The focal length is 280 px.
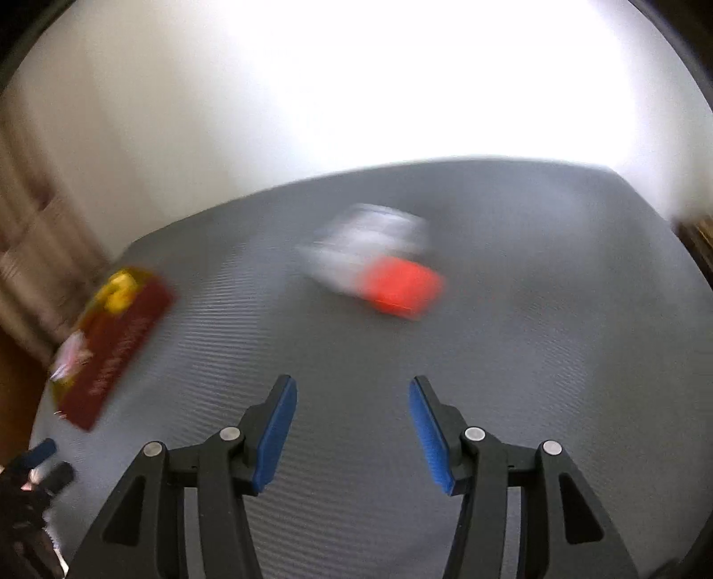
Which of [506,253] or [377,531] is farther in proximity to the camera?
[506,253]

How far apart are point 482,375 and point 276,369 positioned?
0.533 feet

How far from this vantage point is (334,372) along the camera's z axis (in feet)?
0.667

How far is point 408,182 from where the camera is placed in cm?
37.0

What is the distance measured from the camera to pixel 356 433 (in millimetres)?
169

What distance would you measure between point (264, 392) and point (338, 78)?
0.466m

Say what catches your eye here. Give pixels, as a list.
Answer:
- clear box (370,252)
- red tin (116,343)

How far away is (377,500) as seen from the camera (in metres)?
0.135

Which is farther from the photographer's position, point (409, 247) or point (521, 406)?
point (409, 247)

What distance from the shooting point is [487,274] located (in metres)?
0.227

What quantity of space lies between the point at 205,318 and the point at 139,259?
451mm

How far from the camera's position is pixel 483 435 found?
7.1 cm

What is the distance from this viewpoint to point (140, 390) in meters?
0.238

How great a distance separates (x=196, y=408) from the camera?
20.9cm

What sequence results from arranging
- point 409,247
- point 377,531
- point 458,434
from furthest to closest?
point 409,247 → point 377,531 → point 458,434

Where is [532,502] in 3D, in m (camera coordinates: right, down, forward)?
(0.050, 0.056, 0.050)

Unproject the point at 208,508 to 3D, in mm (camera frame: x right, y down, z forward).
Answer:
(-35, 47, 43)

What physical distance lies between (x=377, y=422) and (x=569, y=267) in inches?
9.06
